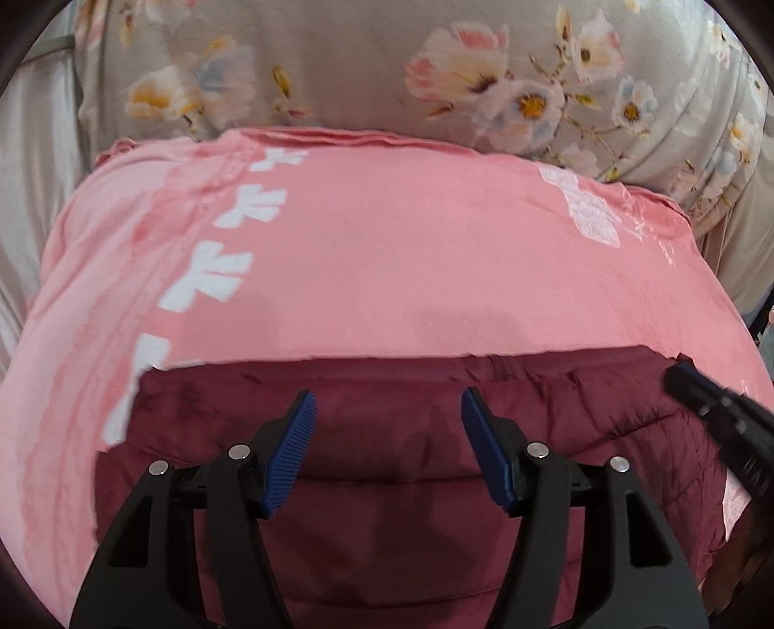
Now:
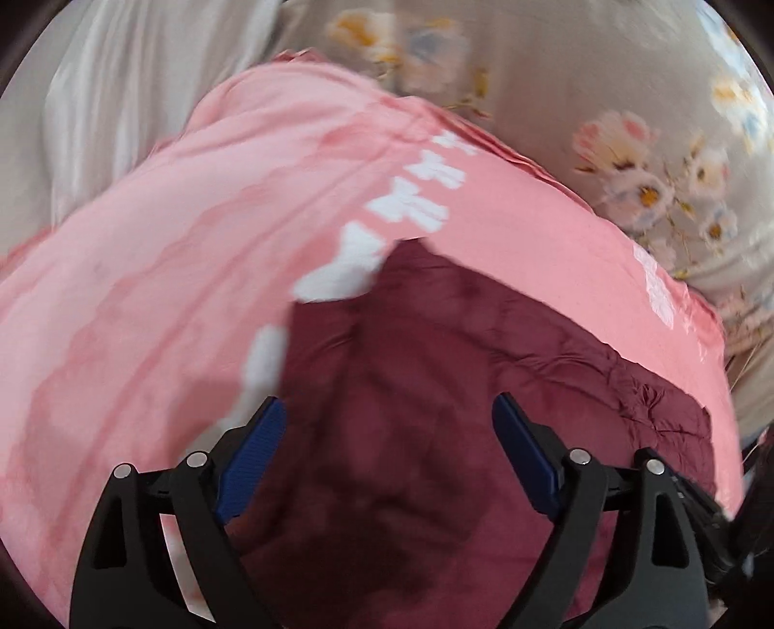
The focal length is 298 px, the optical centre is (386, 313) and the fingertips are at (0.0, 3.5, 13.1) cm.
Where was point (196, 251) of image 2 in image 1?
[54, 418]
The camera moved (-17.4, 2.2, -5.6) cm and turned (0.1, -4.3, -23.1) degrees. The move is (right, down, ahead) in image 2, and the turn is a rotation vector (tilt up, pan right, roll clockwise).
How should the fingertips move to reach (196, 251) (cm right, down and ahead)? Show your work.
Match in image 1: (54, 418)
Lens distortion: too large to triangulate
Depth by eye ≈ 21.5 cm
Right of the camera ≈ -16.4 cm
Down from the camera ≈ -5.3 cm
From the fingertips = (right, down, depth) - fingertips = (-16.4, -5.3, 21.5) - (0.0, 3.5, 13.1) = (-16.4, -8.8, 8.4) cm
Between the fingers? no
